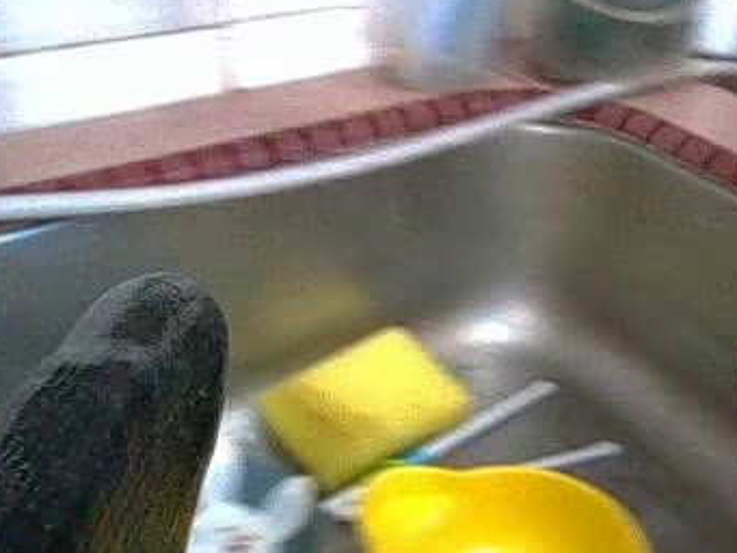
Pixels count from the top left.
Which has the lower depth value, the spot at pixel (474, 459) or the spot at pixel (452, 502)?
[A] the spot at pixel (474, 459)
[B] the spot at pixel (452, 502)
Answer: B
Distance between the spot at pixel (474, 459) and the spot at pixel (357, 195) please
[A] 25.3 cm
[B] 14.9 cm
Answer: B
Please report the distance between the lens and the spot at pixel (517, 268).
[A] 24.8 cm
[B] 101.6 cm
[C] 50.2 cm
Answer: C
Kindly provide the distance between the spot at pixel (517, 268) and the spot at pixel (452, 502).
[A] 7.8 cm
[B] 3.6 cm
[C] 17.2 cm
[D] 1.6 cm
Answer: C
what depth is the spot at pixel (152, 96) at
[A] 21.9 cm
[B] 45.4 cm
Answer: B
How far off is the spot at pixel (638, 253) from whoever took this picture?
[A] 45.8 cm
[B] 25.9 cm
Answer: A
